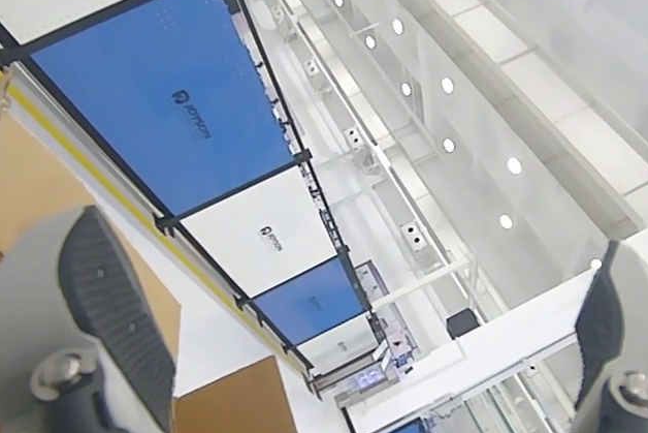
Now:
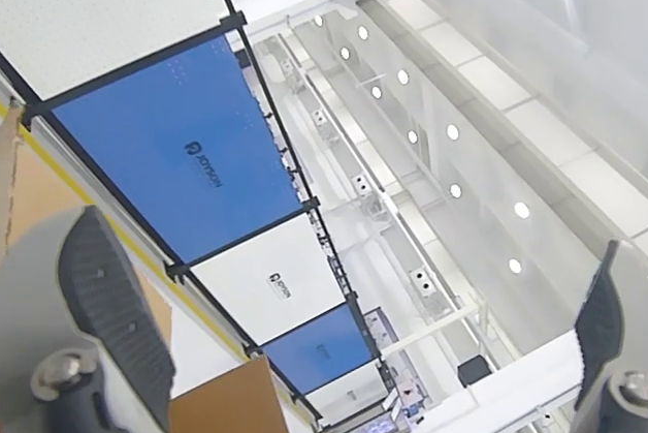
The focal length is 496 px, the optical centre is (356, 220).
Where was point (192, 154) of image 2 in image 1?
[179, 103]
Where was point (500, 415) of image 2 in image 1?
[487, 367]
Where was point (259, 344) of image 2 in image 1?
[251, 296]
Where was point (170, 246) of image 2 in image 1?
[159, 198]
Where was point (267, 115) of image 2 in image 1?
[258, 64]
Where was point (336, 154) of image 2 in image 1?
[329, 106]
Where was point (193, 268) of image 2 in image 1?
[183, 220]
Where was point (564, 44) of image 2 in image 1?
out of view
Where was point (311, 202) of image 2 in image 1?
[302, 154]
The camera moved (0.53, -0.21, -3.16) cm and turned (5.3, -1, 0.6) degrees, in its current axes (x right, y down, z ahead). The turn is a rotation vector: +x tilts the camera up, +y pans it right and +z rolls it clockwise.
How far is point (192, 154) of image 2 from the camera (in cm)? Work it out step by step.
In image 1: (179, 103)
Lens distortion: small
Without the rotation = (179, 103) rotated by (-5.3, 1, -0.6) degrees = (191, 153)
Parallax in x = 191 - 192 = -1 px, too small to triangulate
Estimated depth ≈ 296.2 cm
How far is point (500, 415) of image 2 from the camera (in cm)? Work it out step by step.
In image 1: (487, 367)
Lens distortion: small
Without the rotation = (487, 367) rotated by (-5.3, 1, -0.6) degrees = (503, 418)
Parallax in x = 503 - 500 = 3 px, too small to triangulate
Estimated depth ≈ 590.9 cm
